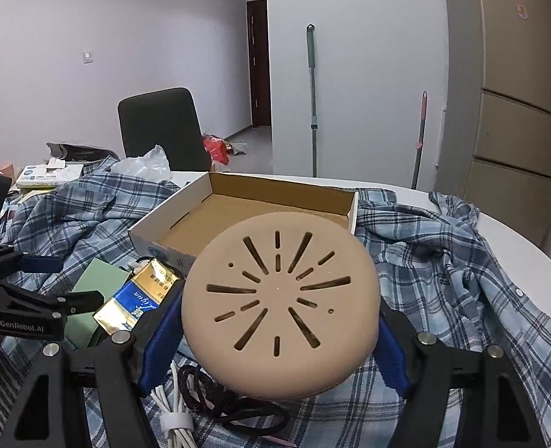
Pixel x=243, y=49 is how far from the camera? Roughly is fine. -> 337 centimeters
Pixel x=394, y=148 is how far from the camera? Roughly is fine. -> 127 centimeters
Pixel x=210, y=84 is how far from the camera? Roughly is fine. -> 283 centimeters
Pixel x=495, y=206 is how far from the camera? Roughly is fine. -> 78 centimeters
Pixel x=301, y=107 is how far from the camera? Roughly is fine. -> 132 centimeters
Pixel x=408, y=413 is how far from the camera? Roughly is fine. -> 4 centimeters
